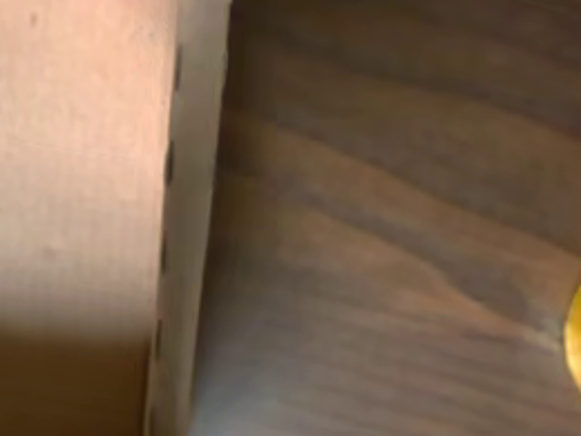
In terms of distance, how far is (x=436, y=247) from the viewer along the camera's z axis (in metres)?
0.191

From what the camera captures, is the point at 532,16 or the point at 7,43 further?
the point at 532,16

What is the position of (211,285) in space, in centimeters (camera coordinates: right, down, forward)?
(-2.0, 1.7, 18.3)

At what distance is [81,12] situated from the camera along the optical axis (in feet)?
0.541

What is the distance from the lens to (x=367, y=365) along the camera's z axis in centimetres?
19.1

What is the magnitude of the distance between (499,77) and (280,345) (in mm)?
83

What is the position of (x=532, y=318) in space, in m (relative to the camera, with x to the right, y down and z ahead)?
(0.059, 0.025, 0.196)

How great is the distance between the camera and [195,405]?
0.608ft

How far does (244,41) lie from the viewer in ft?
0.582

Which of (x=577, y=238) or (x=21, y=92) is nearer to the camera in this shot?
(x=21, y=92)

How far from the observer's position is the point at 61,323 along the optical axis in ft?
0.568

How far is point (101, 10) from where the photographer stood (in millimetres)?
165

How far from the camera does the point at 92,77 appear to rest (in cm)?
16.7

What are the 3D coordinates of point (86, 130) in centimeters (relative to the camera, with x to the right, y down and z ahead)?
(-4.9, -2.1, 16.9)

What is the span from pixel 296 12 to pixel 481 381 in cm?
10.3

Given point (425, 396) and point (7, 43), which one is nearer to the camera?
point (7, 43)

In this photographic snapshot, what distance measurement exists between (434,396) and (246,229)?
2.55 inches

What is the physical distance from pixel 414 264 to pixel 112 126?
0.268 ft

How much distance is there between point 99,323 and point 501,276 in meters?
0.100

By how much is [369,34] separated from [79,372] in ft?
0.355

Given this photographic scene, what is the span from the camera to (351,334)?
19.0 cm
